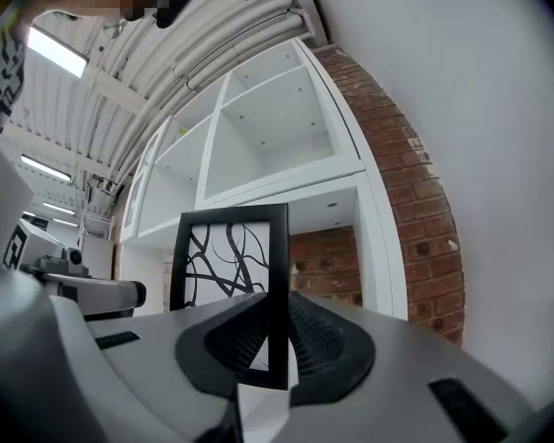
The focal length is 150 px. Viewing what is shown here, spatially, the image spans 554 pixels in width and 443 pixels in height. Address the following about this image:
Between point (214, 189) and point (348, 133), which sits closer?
point (348, 133)

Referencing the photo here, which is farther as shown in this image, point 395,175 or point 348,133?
point 395,175

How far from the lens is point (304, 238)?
48.4cm

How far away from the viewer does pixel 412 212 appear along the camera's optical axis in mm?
356

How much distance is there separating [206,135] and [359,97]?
2.211 ft

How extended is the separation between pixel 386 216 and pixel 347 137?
4.48 inches

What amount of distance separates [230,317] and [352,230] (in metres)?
0.437

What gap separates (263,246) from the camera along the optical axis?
0.417 feet

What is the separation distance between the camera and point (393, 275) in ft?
0.399

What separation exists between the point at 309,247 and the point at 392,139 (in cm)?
49.3

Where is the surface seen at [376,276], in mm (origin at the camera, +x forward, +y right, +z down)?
(129, 99, 56)

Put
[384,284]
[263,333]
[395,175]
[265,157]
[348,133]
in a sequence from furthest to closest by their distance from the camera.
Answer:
[265,157] > [395,175] > [348,133] > [384,284] > [263,333]

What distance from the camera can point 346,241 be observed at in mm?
424

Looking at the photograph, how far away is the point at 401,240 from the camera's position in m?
0.357

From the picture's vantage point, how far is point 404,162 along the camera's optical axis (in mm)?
388

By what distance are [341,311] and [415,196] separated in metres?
0.499

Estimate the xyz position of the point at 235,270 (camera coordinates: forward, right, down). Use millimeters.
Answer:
(127, -36, 43)

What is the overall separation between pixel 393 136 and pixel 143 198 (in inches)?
38.56

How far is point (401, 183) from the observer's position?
1.262 feet

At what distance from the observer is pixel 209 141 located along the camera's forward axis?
0.322 metres

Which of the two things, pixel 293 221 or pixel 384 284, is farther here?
pixel 293 221

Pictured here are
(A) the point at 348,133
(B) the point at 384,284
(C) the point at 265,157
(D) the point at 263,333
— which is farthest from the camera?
(C) the point at 265,157

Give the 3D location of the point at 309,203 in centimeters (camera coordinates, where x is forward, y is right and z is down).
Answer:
(20.4, 4.5, -2.5)
